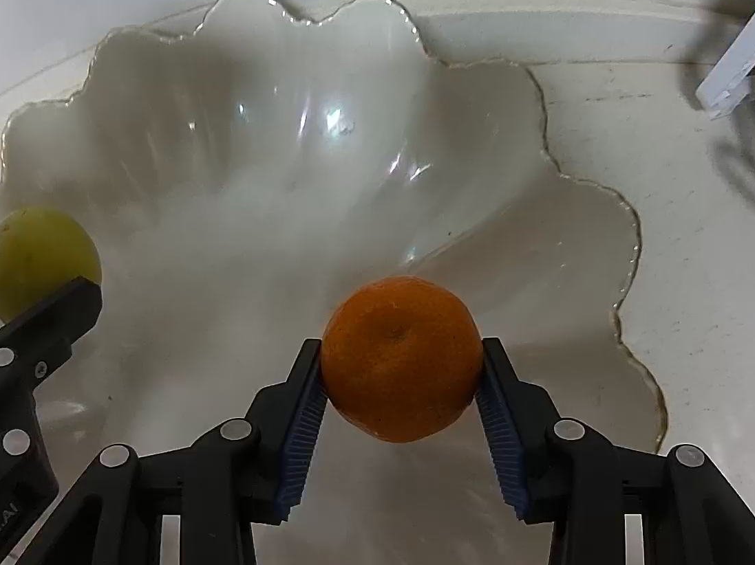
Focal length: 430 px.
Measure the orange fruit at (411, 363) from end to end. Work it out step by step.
Real size: about 4.2 cm
Edge pixels: (331, 316), (471, 399)
Size in the image = sqrt((471 - 331)^2 + (399 - 316)^2) = 163 px
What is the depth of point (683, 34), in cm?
22.0
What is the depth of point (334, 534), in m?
0.13
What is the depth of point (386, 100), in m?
0.16
